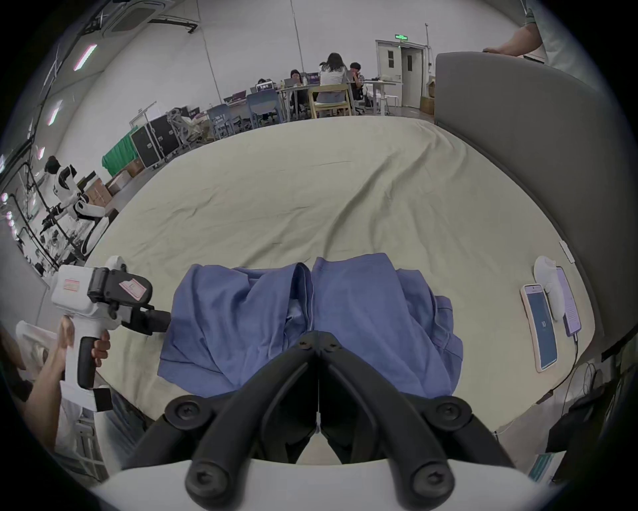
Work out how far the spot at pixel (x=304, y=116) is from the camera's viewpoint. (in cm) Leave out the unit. 349.7
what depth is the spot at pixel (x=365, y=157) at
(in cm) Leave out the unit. 52.0
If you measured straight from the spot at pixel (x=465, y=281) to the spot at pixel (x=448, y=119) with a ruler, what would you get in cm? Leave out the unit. 109.0
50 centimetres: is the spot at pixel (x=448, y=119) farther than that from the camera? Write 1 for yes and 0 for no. 1
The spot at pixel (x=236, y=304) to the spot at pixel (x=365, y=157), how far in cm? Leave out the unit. 53.0
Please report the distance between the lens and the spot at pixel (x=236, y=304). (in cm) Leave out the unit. 22.1
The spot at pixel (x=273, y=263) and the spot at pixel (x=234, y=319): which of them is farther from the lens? spot at pixel (x=273, y=263)
